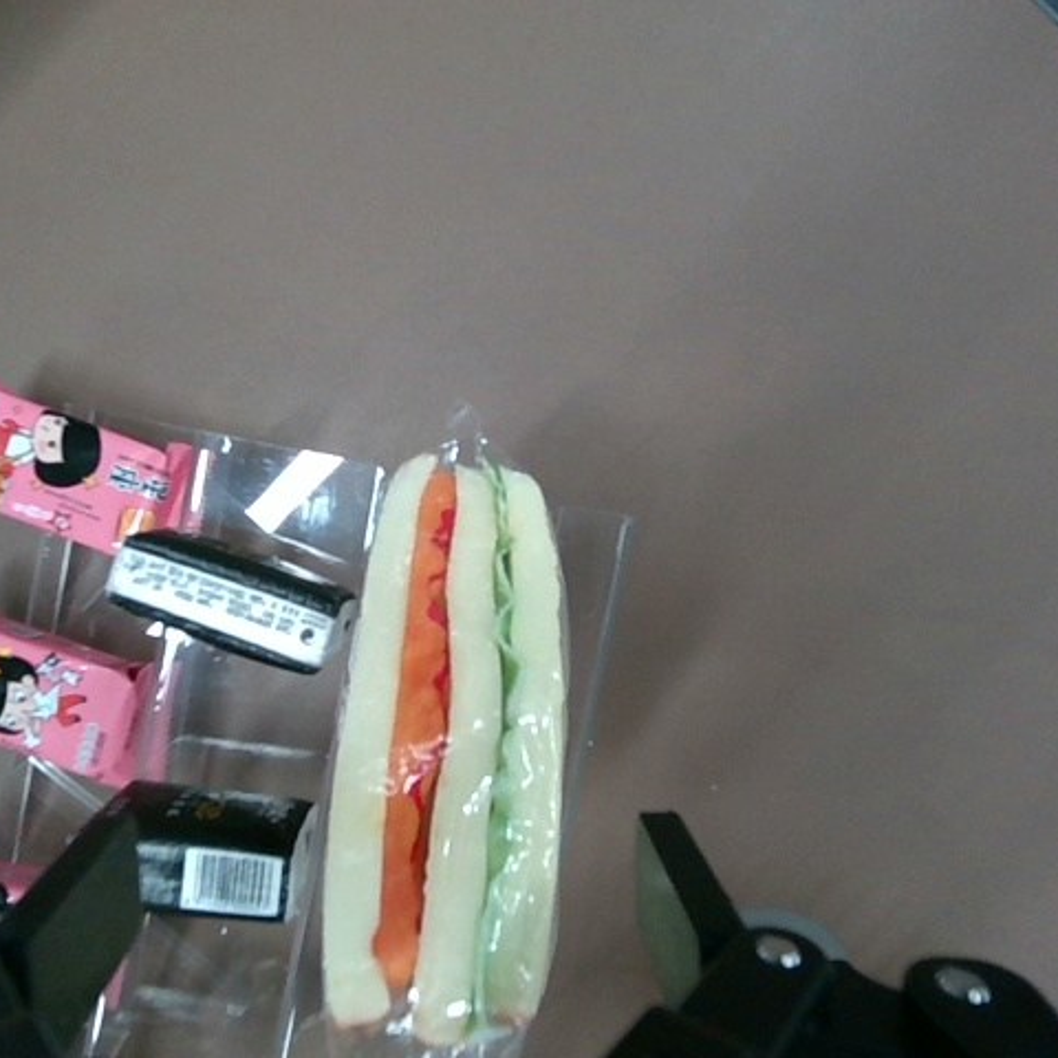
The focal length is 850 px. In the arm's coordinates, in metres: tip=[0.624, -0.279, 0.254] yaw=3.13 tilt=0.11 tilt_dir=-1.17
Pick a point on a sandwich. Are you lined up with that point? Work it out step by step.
Sandwich: pixel (450, 750)
Going straight down, the gripper lands at: (414, 759)
Gap right in the image ≈ 0.009 m
Gap up in the image ≈ 0.001 m
Image right, in the arm's axes = (cos(yaw), sin(yaw)) = (cos(3.13), sin(3.13)) = (-1.000, 0.012)
Image up, in the arm's axes = (-sin(yaw), cos(yaw)) = (-0.012, -1.000)
Move = gap right × image right + gap up × image up = 0.009 × (-1.000, 0.012) + 0.001 × (-0.012, -1.000) = (-0.009, -0.001) m
New position = tip + move = (0.624, -0.279) + (-0.009, -0.001) = (0.615, -0.280) m
Distance to move = √((-0.009)² + (-0.001)²) = 0.009 m
Lined up (within 0.02 m)? 0.009 < 0.02, so yes
